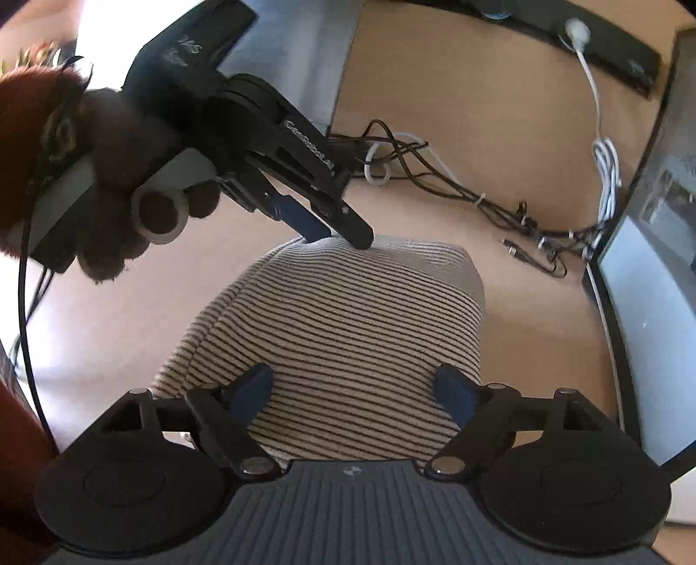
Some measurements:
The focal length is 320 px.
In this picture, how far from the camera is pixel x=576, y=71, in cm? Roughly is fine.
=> approximately 27 cm
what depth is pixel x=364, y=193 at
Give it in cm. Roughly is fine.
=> approximately 46 cm
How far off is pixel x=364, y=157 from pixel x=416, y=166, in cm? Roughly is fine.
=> approximately 8 cm
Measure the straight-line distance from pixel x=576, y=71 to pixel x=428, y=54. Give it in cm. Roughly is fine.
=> approximately 21 cm
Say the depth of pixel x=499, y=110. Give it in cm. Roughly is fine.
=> approximately 36 cm
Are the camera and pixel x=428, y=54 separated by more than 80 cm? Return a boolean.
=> false
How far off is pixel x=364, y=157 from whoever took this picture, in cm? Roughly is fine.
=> approximately 45 cm
